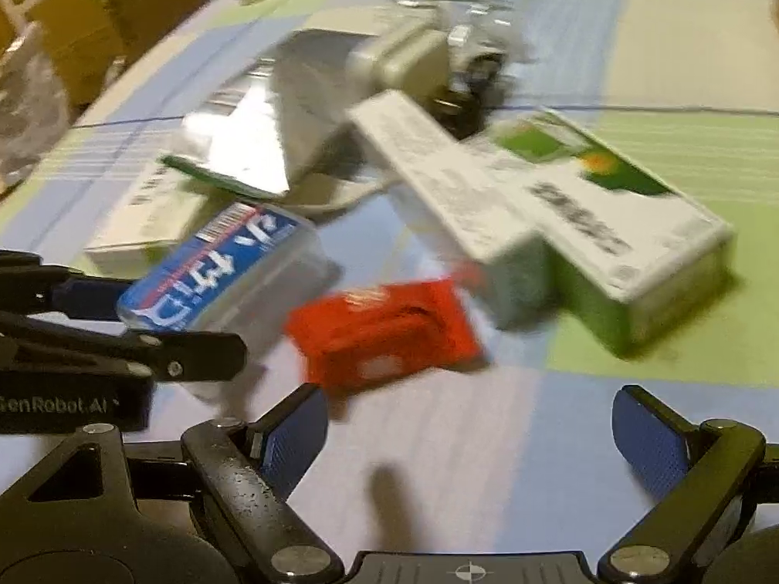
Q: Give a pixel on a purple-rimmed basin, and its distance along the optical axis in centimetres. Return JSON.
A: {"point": null, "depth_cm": null}
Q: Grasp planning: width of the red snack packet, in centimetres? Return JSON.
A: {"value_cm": 3.4}
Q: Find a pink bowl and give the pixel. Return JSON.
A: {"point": null}
